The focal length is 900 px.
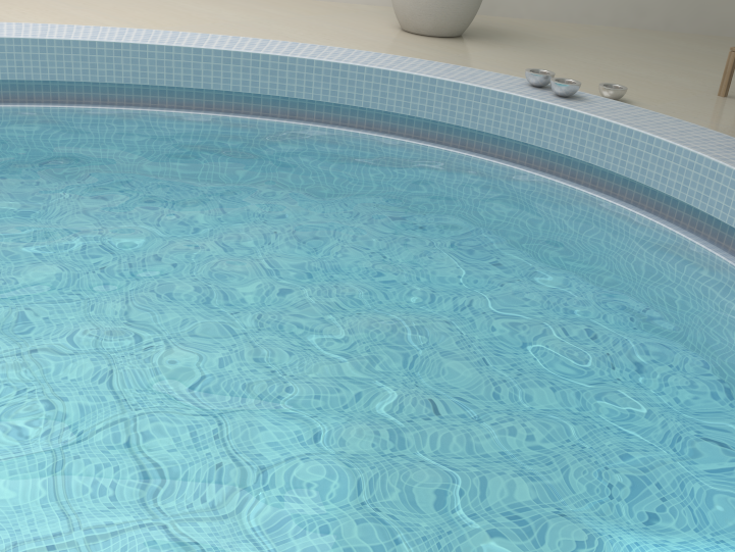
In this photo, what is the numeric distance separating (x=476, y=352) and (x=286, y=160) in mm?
1747

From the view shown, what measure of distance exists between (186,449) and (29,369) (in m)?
0.53

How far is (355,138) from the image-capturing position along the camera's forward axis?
446 cm

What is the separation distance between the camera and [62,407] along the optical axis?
7.05ft

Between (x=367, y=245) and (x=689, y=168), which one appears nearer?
(x=367, y=245)

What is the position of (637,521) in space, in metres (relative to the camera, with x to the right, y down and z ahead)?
(0.59, 0.54, 1.98)

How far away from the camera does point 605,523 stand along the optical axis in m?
1.96

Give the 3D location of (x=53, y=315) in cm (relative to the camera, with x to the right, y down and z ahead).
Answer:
(-89, 11, 255)

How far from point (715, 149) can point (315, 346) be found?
76.9 inches

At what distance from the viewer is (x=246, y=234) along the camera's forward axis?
323 centimetres

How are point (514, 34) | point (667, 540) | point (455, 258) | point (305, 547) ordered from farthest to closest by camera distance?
point (514, 34) > point (455, 258) > point (667, 540) > point (305, 547)

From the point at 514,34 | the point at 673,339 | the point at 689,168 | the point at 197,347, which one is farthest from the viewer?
the point at 514,34

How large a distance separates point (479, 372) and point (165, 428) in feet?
2.88

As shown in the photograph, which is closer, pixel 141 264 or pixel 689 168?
pixel 141 264

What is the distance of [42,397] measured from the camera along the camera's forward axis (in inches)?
85.8

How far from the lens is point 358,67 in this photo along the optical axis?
441 cm

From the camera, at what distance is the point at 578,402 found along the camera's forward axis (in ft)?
7.89

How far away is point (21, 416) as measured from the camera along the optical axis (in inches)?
82.6

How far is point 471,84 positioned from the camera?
13.9ft

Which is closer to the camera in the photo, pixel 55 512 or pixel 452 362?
pixel 55 512

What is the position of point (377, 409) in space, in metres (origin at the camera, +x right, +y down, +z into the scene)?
(0.03, 0.34, 2.28)

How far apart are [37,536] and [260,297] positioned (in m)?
1.18

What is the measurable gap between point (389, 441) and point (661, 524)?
0.63 meters
